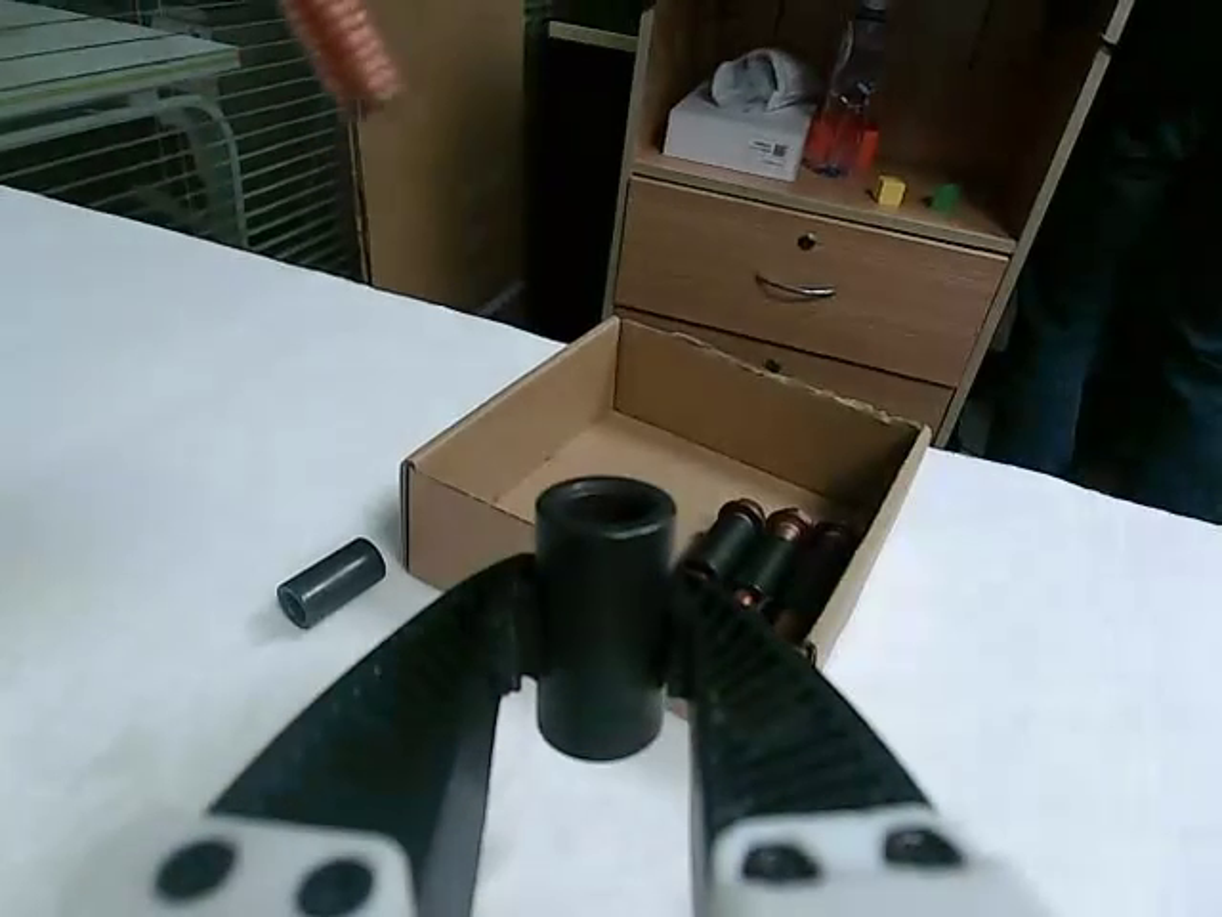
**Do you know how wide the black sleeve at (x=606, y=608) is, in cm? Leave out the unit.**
1.8

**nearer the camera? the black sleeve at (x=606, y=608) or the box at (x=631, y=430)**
black sleeve

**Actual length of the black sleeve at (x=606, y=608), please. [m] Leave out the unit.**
0.042

